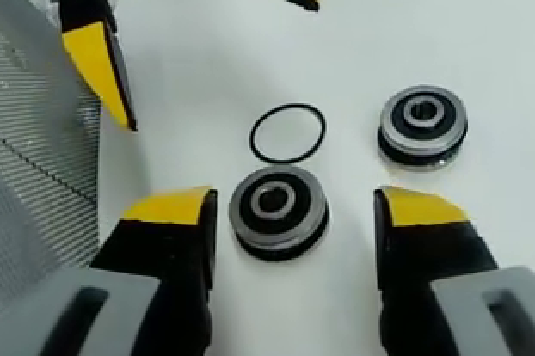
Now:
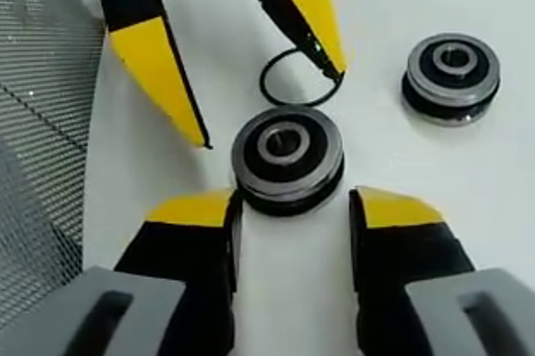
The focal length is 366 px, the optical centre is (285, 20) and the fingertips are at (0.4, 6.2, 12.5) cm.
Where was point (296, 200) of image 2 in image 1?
[288, 248]
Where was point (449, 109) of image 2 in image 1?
[422, 157]
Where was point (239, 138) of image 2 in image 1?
[235, 195]
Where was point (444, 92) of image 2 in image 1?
[416, 144]
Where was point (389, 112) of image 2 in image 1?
[368, 162]
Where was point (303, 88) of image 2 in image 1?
[288, 143]
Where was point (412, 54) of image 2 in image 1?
[385, 109]
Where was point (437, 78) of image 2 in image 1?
[408, 131]
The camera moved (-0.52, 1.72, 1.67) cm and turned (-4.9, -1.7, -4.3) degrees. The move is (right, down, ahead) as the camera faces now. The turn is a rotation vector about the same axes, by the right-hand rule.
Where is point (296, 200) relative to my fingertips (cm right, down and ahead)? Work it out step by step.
Match in image 1: (288, 248)
Lens distortion: too large to triangulate
Depth ≈ 11.4 cm
Right of the camera ≈ 0.4 cm
Down from the camera ≈ 6.1 cm
Offset = (right, down, depth) - fingertips = (0.4, 6.1, 11.4) - (0.4, 6.2, 12.5) = (0.0, -0.1, -1.1) cm
Would closing now pinch that exact spot? yes
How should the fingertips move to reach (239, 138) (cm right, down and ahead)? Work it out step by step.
Match in image 1: (235, 195)
Lens distortion: too large to triangulate
Depth ≈ 13.5 cm
Right of the camera = (x - centre x) * depth / focal length = (239 - 285) * 13.5 / 366 = -1.7 cm
Down from the camera = (y - centre y) * depth / focal length = (138 - 20) * 13.5 / 366 = 4.4 cm
Offset = (right, down, depth) - fingertips = (-1.7, 4.4, 13.5) - (0.4, 6.2, 12.5) = (-2.1, -1.8, 1.0) cm
Would closing now pinch that exact spot? maybe
